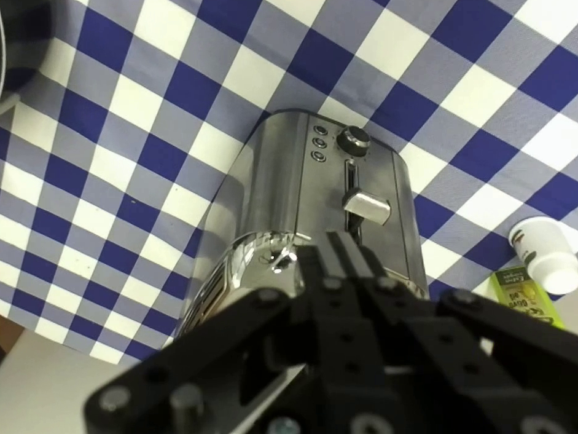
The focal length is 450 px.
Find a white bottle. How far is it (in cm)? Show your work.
Pixel: (544, 252)
Endpoints: (528, 218), (566, 294)
Apparent size = √((566 - 528)² + (294 - 218)²) = 85 px
Physical size ≈ 7.7 cm
Depth = focal length × physical size / apparent size = 450 × 7.7 / 85 = 40.8 cm
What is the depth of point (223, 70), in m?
0.398
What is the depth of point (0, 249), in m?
0.582
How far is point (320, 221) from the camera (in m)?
0.299
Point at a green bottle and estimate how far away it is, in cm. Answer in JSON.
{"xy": [524, 293], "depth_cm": 45.2}
